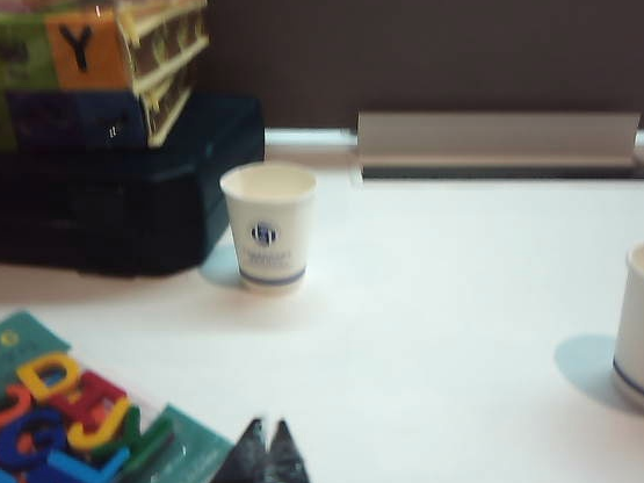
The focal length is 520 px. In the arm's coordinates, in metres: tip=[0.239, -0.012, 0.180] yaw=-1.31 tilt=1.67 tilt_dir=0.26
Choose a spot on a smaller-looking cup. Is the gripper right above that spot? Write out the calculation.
Smaller-looking cup: at (269, 224)
Where the gripper would land: below the picture
Gap right in the picture: about -0.029 m
Gap up in the picture: about 0.275 m
Picture right, in the arm's axes = (cos(yaw), sin(yaw)) = (cos(-1.31), sin(-1.31)) = (0.258, -0.966)
Picture up, in the arm's axes = (-sin(yaw), cos(yaw)) = (0.966, 0.258)
Move = gap right * picture right + gap up * picture up = -0.029 * (0.258, -0.966) + 0.275 * (0.966, 0.258) = (0.258, 0.099) m
New position = tip + move = (0.239, -0.012) + (0.258, 0.099) = (0.497, 0.087) m
Distance to move = sqrt(0.258^2 + 0.099^2) = 0.276 m
Lined up (within 0.02 m)? 0.276 >= 0.02, so no
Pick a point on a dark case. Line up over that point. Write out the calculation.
Dark case: at (88, 200)
Where the gripper would land: below the picture
Gap right in the picture: about -0.170 m
Gap up in the picture: about 0.308 m
Picture right, in the arm's axes = (cos(yaw), sin(yaw)) = (cos(-1.31), sin(-1.31)) = (0.258, -0.966)
Picture up, in the arm's axes = (-sin(yaw), cos(yaw)) = (0.966, 0.258)
Move = gap right * picture right + gap up * picture up = -0.170 * (0.258, -0.966) + 0.308 * (0.966, 0.258) = (0.254, 0.244) m
New position = tip + move = (0.239, -0.012) + (0.254, 0.244) = (0.493, 0.232) m
Distance to move = sqrt(0.254^2 + 0.244^2) = 0.352 m
Lined up already (within 0.02 m)? 0.352 >= 0.02, so no
